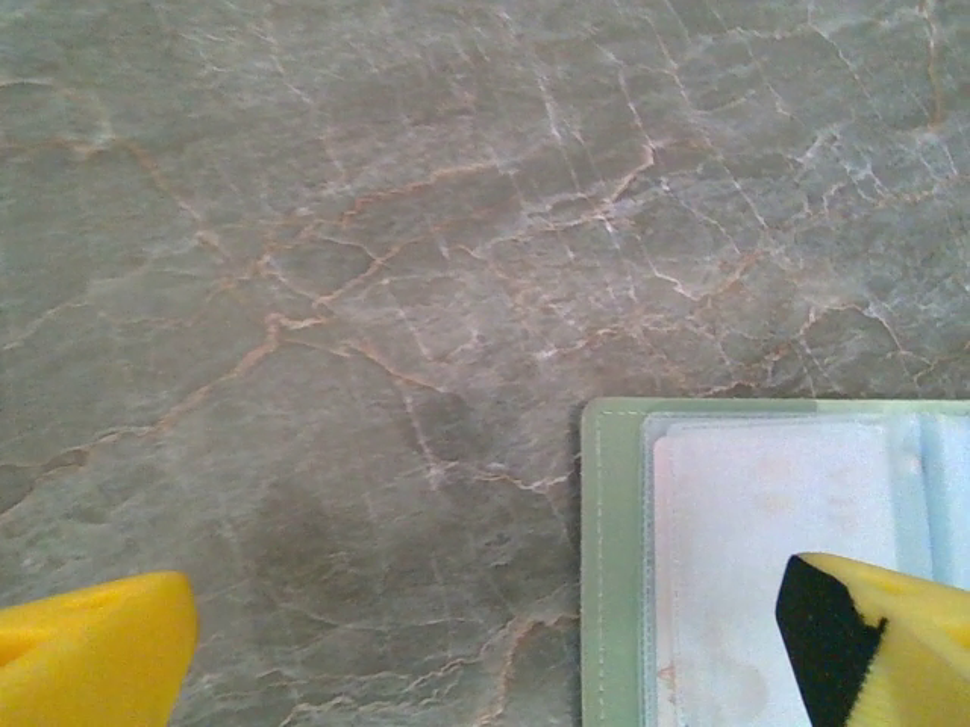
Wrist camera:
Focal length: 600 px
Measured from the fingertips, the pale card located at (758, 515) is 0.08 m away.
